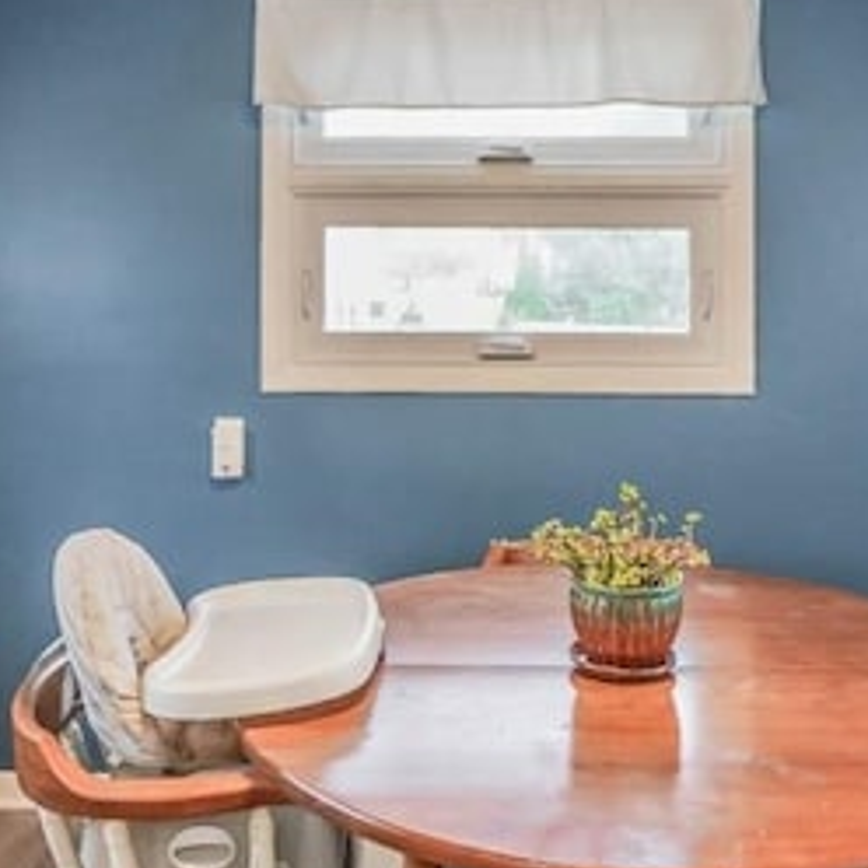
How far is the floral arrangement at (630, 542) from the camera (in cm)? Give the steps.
Endpoints: (528, 538), (703, 538)
True size: about 26.2 cm
Apparent size = 703 - 528 = 175 px
Focal length: about 1270 px
Depth = focal length * true size / apparent size = 1270 * 26.2 / 175 = 190.1 cm
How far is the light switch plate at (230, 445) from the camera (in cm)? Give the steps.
Endpoints: (228, 415), (228, 481)
True size: about 15.7 cm
Apparent size = 481 - 415 = 66 px
Depth = focal length * true size / apparent size = 1270 * 15.7 / 66 = 302.1 cm
